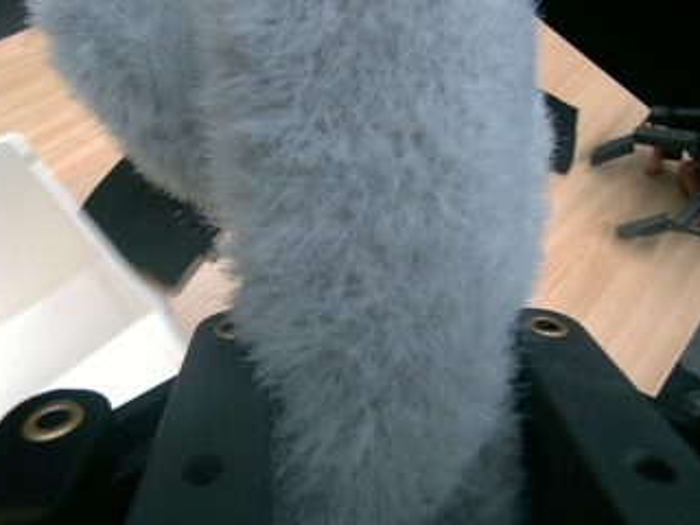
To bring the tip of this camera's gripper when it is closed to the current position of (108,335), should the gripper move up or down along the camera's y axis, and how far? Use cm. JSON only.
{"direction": "down", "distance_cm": 4.3}

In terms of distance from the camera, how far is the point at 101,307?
31.9 cm

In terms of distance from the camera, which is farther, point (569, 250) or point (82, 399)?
point (569, 250)

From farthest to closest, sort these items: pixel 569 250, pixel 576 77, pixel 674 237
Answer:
pixel 576 77 > pixel 674 237 > pixel 569 250

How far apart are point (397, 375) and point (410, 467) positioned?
0.042 ft

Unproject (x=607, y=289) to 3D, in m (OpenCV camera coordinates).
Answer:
(0.231, 0.025, 0.437)

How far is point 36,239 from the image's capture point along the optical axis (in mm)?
270

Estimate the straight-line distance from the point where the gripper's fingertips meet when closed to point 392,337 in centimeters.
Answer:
5.0

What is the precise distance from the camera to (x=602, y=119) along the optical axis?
0.526 metres

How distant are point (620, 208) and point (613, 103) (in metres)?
0.138

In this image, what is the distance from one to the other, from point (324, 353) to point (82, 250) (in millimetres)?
300

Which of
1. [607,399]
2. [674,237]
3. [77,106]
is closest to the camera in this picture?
[607,399]

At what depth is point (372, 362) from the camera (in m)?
0.063

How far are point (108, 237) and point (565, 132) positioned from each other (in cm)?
43.7

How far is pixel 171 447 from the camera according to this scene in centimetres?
5.4

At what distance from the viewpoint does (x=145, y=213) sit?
1.152ft

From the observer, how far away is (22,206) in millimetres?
246

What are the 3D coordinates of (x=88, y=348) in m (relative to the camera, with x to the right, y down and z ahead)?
(-0.174, 0.058, 0.306)

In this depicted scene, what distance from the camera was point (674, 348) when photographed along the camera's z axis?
0.427 metres

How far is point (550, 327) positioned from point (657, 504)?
38mm

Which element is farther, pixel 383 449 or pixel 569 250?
pixel 569 250

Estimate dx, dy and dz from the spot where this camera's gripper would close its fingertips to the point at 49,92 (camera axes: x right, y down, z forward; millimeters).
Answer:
(-259, -149, 272)

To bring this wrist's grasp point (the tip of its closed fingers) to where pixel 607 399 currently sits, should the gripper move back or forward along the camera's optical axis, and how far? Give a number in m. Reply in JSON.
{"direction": "back", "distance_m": 0.050}

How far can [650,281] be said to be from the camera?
17.85 inches

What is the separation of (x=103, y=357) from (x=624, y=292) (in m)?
0.436

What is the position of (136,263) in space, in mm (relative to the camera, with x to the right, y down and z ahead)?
(-154, 1, 334)

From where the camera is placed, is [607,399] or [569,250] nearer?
[607,399]
